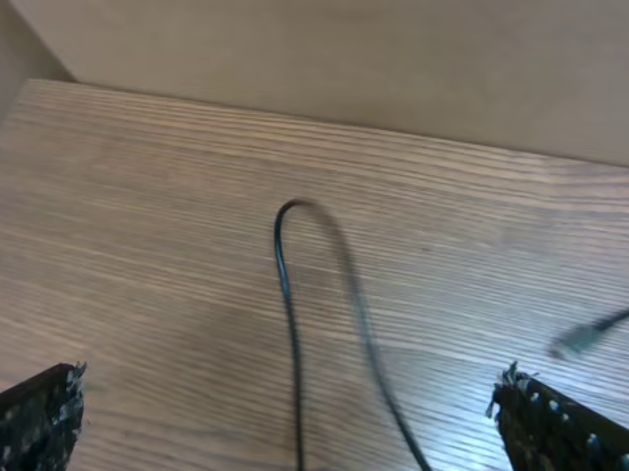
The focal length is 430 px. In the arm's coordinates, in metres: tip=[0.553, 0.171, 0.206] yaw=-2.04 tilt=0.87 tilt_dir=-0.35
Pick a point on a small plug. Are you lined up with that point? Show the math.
Small plug: at (581, 337)
Spot straight below the gripper: (339, 412)
Offset right in the image ≈ 0.160 m
Offset up in the image ≈ 0.045 m
Image right, in the arm's axes = (cos(yaw), sin(yaw)) = (cos(-2.04), sin(-2.04)) = (-0.452, -0.892)
Image up, in the arm's axes = (-sin(yaw), cos(yaw)) = (0.892, -0.452)
Move = offset right * image right + offset up * image up = 0.160 * (-0.452, -0.892) + 0.045 * (0.892, -0.452) = (-0.032, -0.163) m
New position = tip + move = (0.553, 0.171) + (-0.032, -0.163) = (0.521, 0.008) m
Distance to move = sqrt((-0.032)^2 + (-0.163)^2) = 0.166 m
Lined up (within 0.02 m)? 0.166 >= 0.02, so no
